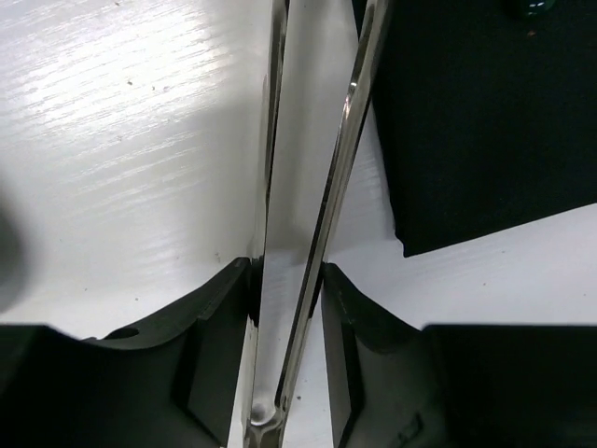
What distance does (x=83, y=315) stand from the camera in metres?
0.158

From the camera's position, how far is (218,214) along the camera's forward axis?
0.471 feet

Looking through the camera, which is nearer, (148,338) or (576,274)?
(148,338)

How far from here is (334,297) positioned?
0.105m

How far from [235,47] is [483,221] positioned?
0.117 metres

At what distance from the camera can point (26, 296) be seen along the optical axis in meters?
0.151

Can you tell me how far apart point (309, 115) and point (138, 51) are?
0.059 metres

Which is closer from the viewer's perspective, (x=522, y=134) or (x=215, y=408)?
(x=215, y=408)

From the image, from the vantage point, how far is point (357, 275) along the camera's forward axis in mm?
165

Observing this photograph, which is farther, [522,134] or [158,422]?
[522,134]

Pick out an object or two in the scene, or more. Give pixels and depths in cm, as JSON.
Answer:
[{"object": "black mat", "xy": [485, 121], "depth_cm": 13.1}]

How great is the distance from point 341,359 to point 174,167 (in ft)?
0.305

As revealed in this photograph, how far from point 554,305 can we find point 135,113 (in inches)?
8.45

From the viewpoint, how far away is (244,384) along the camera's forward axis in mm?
188

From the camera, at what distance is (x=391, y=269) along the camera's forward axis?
0.543ft

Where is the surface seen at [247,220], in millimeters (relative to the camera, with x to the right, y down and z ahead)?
(-20, -3, 146)

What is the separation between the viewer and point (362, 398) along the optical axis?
2.22 inches

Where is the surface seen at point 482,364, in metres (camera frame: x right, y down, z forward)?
(0.016, 0.012, 0.032)
